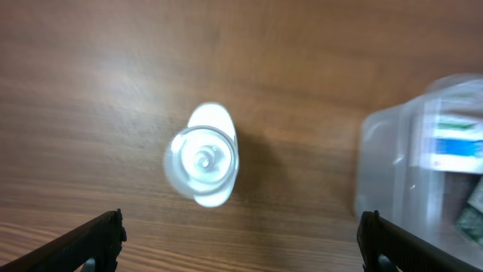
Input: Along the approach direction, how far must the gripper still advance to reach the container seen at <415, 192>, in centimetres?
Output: 12 cm
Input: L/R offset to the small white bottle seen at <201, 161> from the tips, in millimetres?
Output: Left 15 mm
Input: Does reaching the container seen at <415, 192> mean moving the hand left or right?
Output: Right
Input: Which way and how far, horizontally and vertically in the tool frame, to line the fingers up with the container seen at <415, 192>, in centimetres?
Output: Right 17 cm, down 8 cm
